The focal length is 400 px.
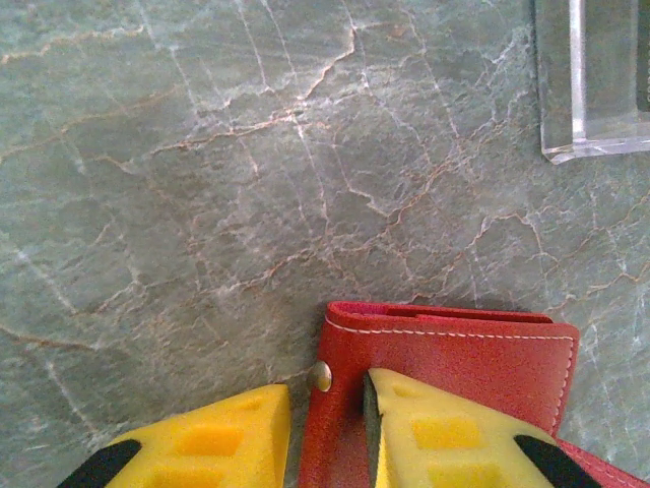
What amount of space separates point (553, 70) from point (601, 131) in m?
0.024

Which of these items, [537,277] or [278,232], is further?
[537,277]

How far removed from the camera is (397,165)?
3.73 inches

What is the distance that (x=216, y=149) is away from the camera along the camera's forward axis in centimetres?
7.9

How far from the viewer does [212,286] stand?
8.4 centimetres

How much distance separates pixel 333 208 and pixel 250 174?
20 mm

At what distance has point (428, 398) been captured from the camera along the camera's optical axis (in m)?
0.076

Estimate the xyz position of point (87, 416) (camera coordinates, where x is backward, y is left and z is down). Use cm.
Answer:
(-7.9, 4.6, 3.4)

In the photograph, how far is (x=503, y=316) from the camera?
0.356ft

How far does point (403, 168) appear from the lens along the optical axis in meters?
0.095

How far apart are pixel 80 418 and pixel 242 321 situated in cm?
3.6

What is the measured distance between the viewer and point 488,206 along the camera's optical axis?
10.7 centimetres

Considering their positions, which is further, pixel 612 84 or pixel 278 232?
pixel 612 84

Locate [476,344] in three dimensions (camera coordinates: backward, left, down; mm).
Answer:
(-97, -38, 24)

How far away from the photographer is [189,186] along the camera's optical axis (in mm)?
79

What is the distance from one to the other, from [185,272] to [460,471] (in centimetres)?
6.0

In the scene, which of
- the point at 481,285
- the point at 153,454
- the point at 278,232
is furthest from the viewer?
the point at 481,285
